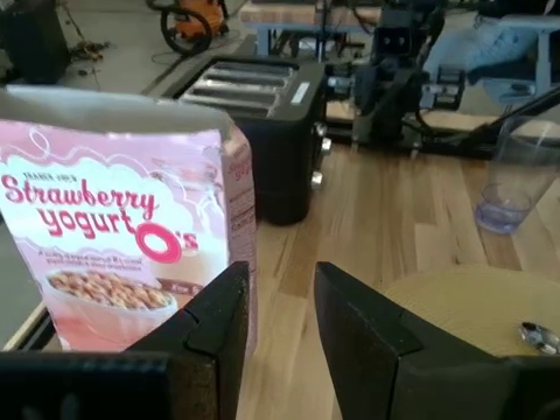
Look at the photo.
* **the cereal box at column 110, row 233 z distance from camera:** 28 cm
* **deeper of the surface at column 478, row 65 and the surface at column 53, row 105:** the surface at column 478, row 65
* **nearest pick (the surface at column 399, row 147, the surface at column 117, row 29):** the surface at column 399, row 147
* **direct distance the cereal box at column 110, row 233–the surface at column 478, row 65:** 177 cm
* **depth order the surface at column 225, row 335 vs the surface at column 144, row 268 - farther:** the surface at column 144, row 268
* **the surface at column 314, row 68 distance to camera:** 62 cm
